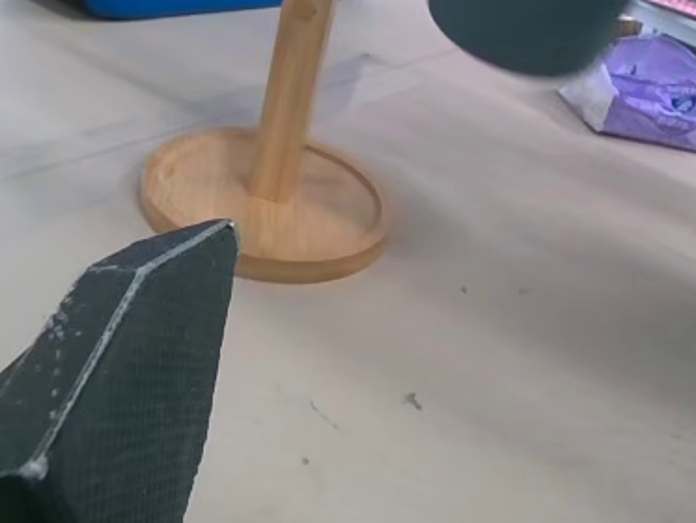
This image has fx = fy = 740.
Question: Is point x=687, y=460 in front of point x=609, y=193, as seen from the camera? (Y/N)
Answer: Y

Question: From the camera's point of view, is point x=461, y=0 or point x=635, y=217 farther away?
Answer: Point x=635, y=217 is further away.

Question: depth of point x=379, y=339
Roughly is fine.
Answer: About 29 centimetres.

Question: What is the distance between the camera and point x=323, y=191? Roughly is fine.
Answer: Looks like 36 centimetres.

Question: Estimate how far from the lens point x=361, y=466 is. Roughly is fine.
Answer: About 24 centimetres.

Question: How far is point x=323, y=191 to point x=687, y=460? Roughly is fine.
Answer: It's about 20 centimetres.

